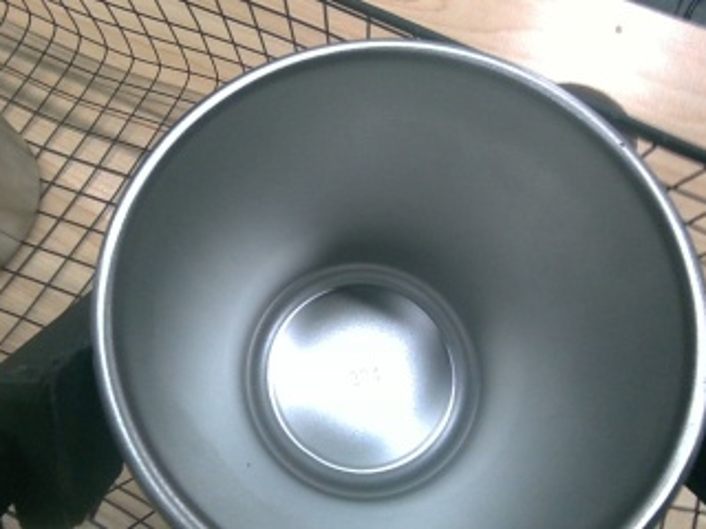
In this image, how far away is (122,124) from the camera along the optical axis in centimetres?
19.5

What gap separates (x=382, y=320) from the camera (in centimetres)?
11.6

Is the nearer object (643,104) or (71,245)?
(71,245)

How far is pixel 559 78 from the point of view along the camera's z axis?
0.22 metres

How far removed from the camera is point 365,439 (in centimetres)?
10.4

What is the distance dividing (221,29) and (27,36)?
8.6cm

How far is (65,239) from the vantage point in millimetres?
176

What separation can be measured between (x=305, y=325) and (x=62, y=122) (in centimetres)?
15.3

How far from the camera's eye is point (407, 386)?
11.0 cm

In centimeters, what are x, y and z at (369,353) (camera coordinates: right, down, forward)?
(0.4, 2.1, 11.3)

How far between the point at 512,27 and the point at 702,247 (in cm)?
12.7

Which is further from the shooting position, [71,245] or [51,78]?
[51,78]

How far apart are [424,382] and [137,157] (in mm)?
147

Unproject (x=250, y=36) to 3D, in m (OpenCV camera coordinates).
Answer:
(-0.047, -0.104, 0.215)

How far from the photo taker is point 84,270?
0.17 metres

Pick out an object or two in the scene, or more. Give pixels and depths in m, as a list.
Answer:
- steel cup (389,307): 0.117 m

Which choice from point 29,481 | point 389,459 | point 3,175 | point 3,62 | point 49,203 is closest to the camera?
point 29,481

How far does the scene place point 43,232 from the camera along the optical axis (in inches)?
6.95
